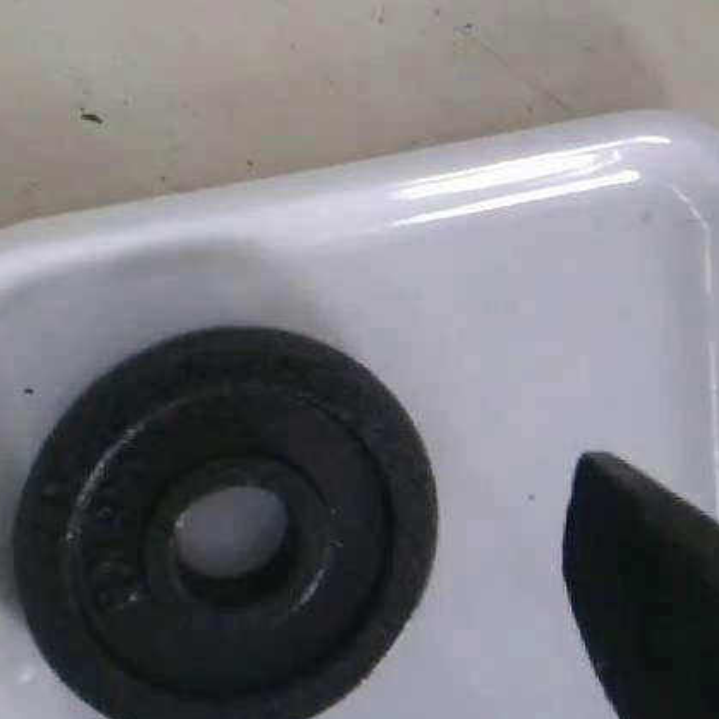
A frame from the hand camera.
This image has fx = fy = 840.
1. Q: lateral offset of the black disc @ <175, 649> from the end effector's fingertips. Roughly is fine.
2 centimeters left
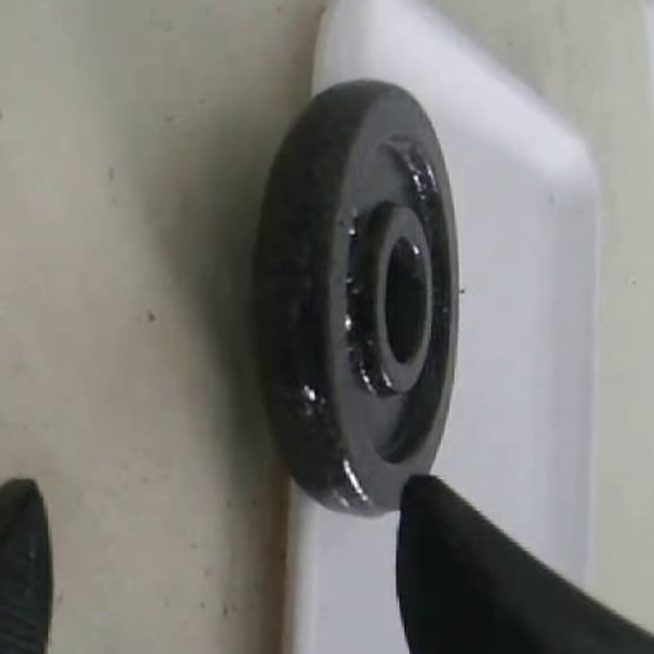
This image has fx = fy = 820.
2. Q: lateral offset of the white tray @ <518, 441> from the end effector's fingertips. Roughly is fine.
11 centimeters right
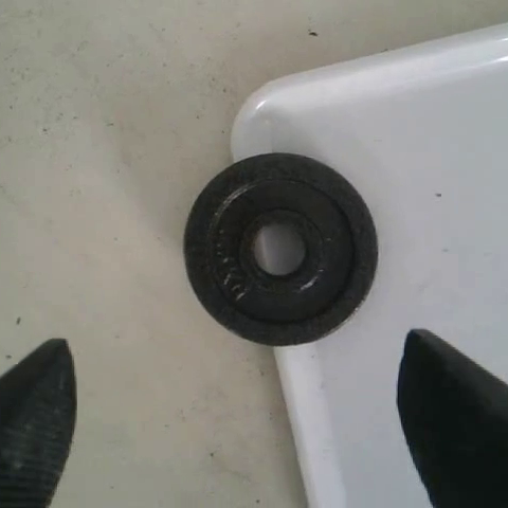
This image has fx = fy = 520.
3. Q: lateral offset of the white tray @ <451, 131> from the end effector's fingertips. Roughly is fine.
10 centimeters right
